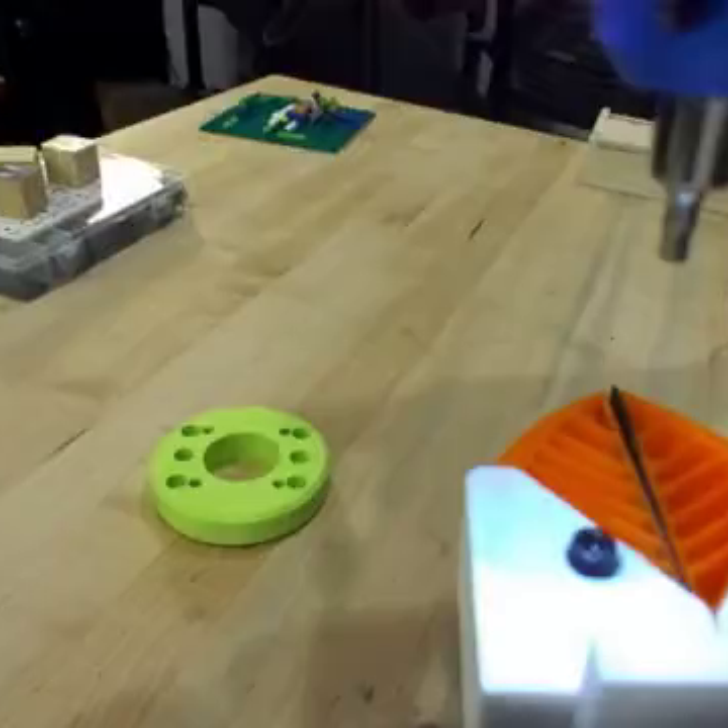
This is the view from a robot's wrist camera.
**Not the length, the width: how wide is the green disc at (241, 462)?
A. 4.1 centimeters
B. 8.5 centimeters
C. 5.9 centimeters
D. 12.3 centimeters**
B

